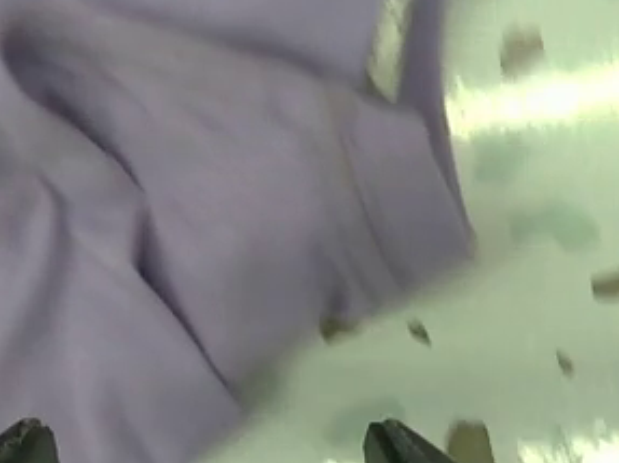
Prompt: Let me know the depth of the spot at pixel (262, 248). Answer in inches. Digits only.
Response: 7.8

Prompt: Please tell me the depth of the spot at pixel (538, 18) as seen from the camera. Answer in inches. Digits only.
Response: 8.2

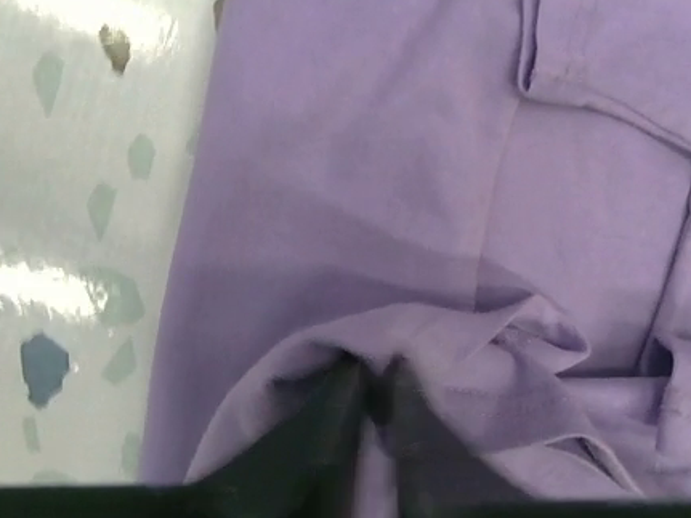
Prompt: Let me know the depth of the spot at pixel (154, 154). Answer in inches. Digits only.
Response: 7.0

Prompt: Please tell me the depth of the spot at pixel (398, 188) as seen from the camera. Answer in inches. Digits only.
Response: 7.3

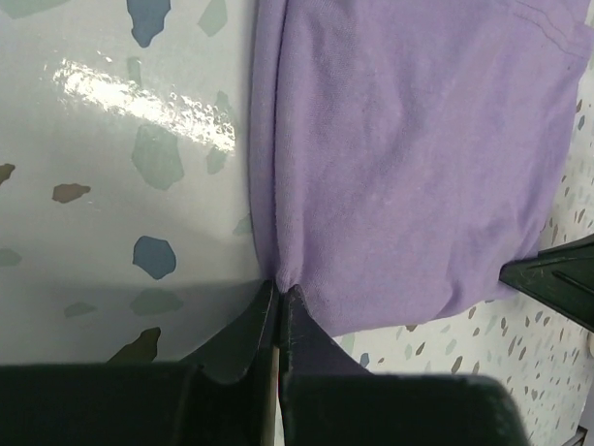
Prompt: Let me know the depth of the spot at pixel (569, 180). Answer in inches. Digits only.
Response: 13.9

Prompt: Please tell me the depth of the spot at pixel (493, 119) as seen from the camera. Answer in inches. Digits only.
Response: 8.8

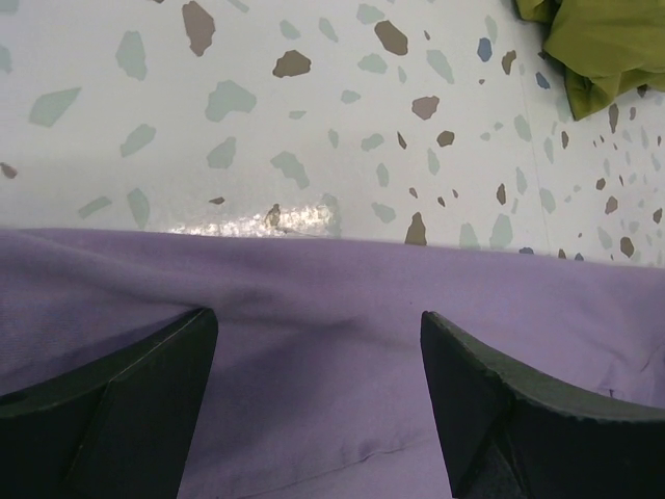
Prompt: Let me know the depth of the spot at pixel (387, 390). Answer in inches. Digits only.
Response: 7.5

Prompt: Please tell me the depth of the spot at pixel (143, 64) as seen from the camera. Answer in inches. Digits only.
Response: 5.7

